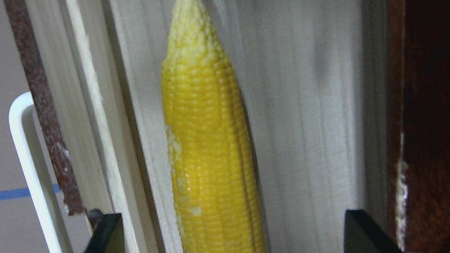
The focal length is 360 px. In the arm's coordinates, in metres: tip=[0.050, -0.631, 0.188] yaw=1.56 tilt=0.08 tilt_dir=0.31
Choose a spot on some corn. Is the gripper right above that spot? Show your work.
Corn: pixel (212, 159)
Spot straight below the gripper: (225, 190)
Gap right in the image: about -0.006 m
Gap up in the image: about 0.017 m
Image right, in the arm's axes = (cos(yaw), sin(yaw)) = (cos(1.56), sin(1.56)) = (0.011, 1.000)
Image up, in the arm's axes = (-sin(yaw), cos(yaw)) = (-1.000, 0.011)
Move = gap right * image right + gap up * image up = -0.006 * (0.011, 1.000) + 0.017 * (-1.000, 0.011) = (-0.017, -0.006) m
Goal = tip + move = (0.050, -0.631) + (-0.017, -0.006) = (0.033, -0.637) m
Length of the move = sqrt((-0.017)^2 + (-0.006)^2) = 0.018 m
Lined up (within 0.02 m)? 0.018 < 0.02, so yes
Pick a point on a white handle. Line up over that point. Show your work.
White handle: pixel (30, 167)
Spot straight below the gripper: (225, 190)
Gap right in the image: about -0.106 m
Gap up in the image: about 0.010 m
Image right, in the arm's axes = (cos(yaw), sin(yaw)) = (cos(1.56), sin(1.56)) = (0.011, 1.000)
Image up, in the arm's axes = (-sin(yaw), cos(yaw)) = (-1.000, 0.011)
Move = gap right * image right + gap up * image up = -0.106 * (0.011, 1.000) + 0.010 * (-1.000, 0.011) = (-0.011, -0.106) m
Goal = tip + move = (0.050, -0.631) + (-0.011, -0.106) = (0.039, -0.737) m
Length of the move = sqrt((-0.011)^2 + (-0.106)^2) = 0.107 m
Lined up before the move (within 0.02 m)? 0.107 >= 0.02, so no
